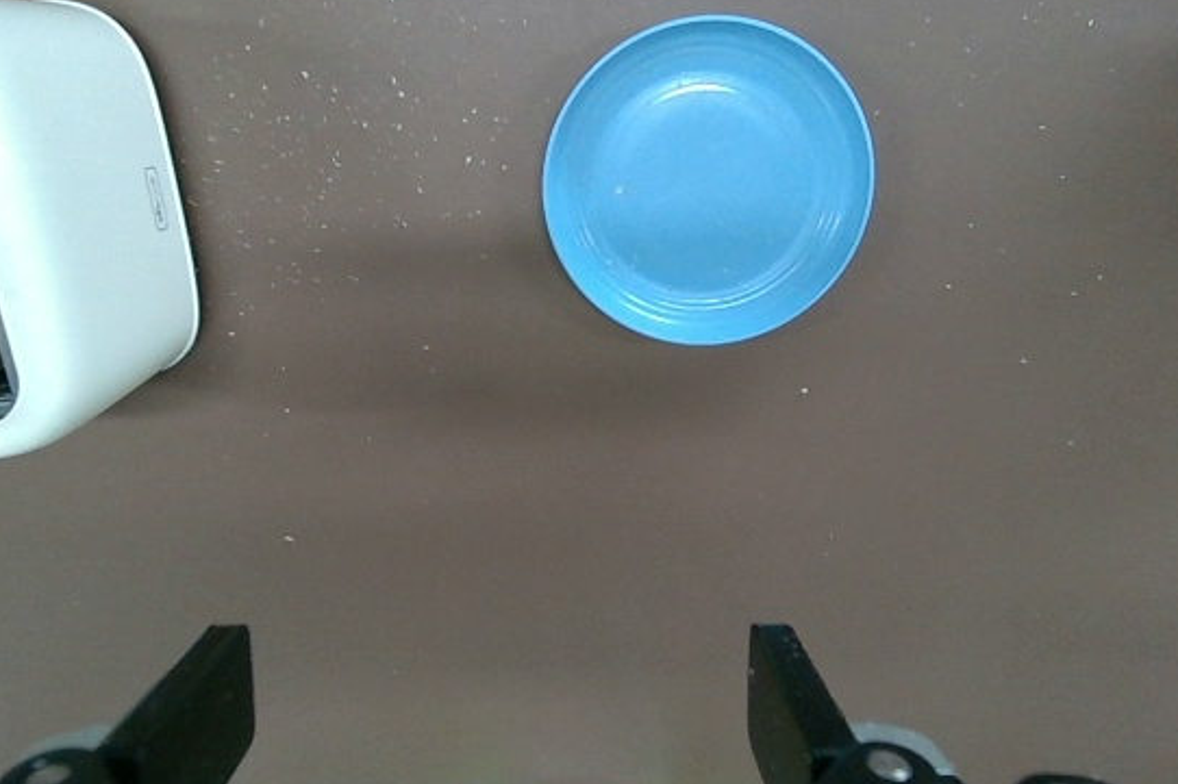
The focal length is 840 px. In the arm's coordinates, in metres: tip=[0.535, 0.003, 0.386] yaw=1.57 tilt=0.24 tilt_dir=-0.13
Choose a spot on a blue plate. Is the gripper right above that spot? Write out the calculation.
Blue plate: at (709, 179)
Spot straight below the gripper: (557, 230)
Offset right in the picture ≈ 0.094 m
Offset up in the picture ≈ 0.027 m
Picture right, in the arm's axes = (cos(yaw), sin(yaw)) = (cos(1.57), sin(1.57)) = (0.001, 1.000)
Picture up, in the arm's axes = (-sin(yaw), cos(yaw)) = (-1.000, 0.001)
Move = offset right × picture right + offset up × picture up = 0.094 × (0.001, 1.000) + 0.027 × (-1.000, 0.001) = (-0.027, 0.094) m
Target = tip + move = (0.535, 0.003) + (-0.027, 0.094) = (0.508, 0.097) m
Length of the move = √((-0.027)² + 0.094²) = 0.098 m
Lined up (within 0.02 m)? 0.098 ≥ 0.02, so no
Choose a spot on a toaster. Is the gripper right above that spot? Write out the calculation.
Toaster: at (83, 229)
Spot straight below the gripper: (557, 230)
Offset right in the picture ≈ -0.234 m
Offset up in the picture ≈ 0.028 m
Picture right, in the arm's axes = (cos(yaw), sin(yaw)) = (cos(1.57), sin(1.57)) = (0.001, 1.000)
Picture up, in the arm's axes = (-sin(yaw), cos(yaw)) = (-1.000, 0.001)
Move = offset right × picture right + offset up × picture up = -0.234 × (0.001, 1.000) + 0.028 × (-1.000, 0.001) = (-0.028, -0.234) m
Target = tip + move = (0.535, 0.003) + (-0.028, -0.234) = (0.507, -0.231) m
Length of the move = √((-0.028)² + (-0.234)²) = 0.236 m
Lined up (within 0.02 m)? 0.236 ≥ 0.02, so no
